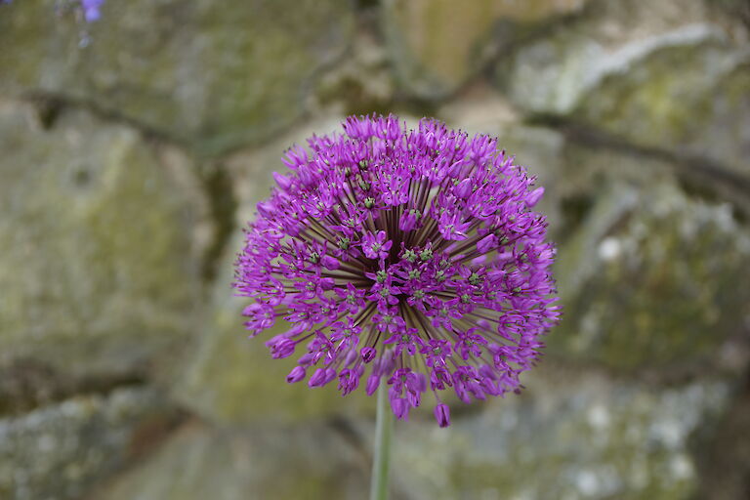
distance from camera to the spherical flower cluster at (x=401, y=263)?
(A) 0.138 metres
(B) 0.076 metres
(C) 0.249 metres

C

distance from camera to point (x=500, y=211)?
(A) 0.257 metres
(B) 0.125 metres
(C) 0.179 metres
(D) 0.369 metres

A

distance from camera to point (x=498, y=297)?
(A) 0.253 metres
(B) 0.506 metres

A

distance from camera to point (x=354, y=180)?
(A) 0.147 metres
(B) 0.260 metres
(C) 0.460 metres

B

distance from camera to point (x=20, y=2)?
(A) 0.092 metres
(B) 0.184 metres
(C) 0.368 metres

C

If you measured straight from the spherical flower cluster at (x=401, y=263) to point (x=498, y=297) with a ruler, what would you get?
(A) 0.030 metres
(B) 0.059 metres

A

